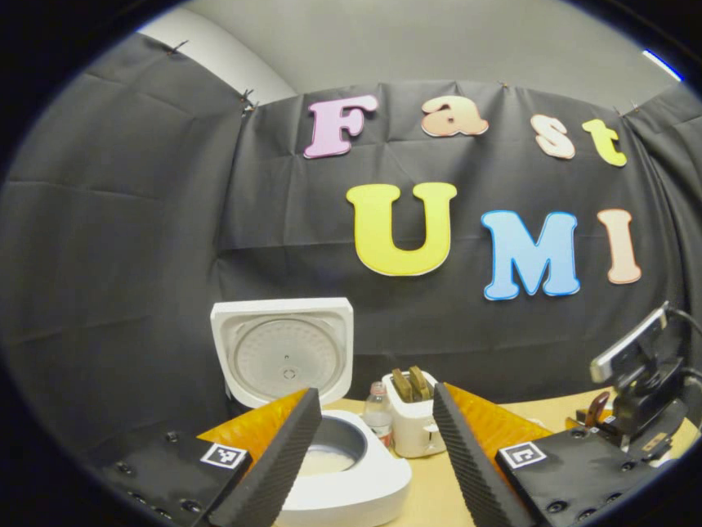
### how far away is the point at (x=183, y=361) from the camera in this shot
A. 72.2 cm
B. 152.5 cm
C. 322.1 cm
A

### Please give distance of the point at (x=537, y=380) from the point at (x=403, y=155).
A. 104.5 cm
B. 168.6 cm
A

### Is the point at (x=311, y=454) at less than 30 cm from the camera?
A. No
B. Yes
A

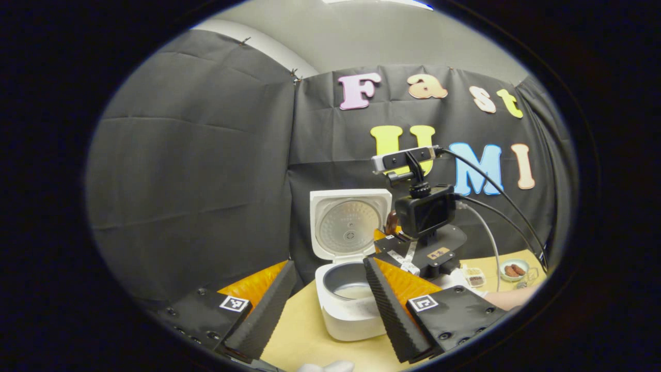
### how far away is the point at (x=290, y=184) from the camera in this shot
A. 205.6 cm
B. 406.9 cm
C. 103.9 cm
C

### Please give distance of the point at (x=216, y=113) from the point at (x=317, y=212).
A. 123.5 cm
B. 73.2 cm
B

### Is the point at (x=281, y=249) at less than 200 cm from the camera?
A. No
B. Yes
B

